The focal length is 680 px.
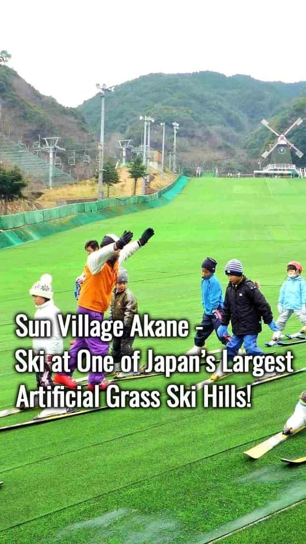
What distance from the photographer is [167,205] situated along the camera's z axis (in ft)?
187

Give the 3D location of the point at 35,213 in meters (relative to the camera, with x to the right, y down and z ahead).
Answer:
(-6.02, -2.98, 34.75)

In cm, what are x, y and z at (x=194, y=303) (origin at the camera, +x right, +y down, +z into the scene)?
(97, 75, 1609)

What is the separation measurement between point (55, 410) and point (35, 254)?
20.2 m

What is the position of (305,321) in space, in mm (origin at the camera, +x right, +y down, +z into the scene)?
(2752, 886, 12266)

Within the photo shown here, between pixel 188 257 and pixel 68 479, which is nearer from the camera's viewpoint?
pixel 68 479

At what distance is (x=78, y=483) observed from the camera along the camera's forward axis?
19.4 feet

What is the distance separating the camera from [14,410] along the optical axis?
26.2 ft

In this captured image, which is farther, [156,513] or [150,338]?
[150,338]

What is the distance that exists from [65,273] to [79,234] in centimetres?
1358

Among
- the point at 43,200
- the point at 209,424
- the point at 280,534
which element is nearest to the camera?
the point at 280,534

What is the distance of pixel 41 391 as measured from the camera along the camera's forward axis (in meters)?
8.12

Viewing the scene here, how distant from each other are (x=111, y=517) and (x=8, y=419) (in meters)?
2.73

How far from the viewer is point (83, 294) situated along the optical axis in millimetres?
8250

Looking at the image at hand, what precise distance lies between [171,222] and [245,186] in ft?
116

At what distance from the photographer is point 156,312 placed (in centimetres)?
1486

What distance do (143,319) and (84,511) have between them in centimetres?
588

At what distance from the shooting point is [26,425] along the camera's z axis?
7.44 metres

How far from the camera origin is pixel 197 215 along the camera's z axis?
4838cm

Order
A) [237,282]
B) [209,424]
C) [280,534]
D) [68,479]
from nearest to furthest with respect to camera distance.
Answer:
1. [280,534]
2. [68,479]
3. [209,424]
4. [237,282]

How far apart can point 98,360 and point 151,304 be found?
7710mm

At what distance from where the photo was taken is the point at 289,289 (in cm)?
1224

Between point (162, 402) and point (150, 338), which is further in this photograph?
point (150, 338)
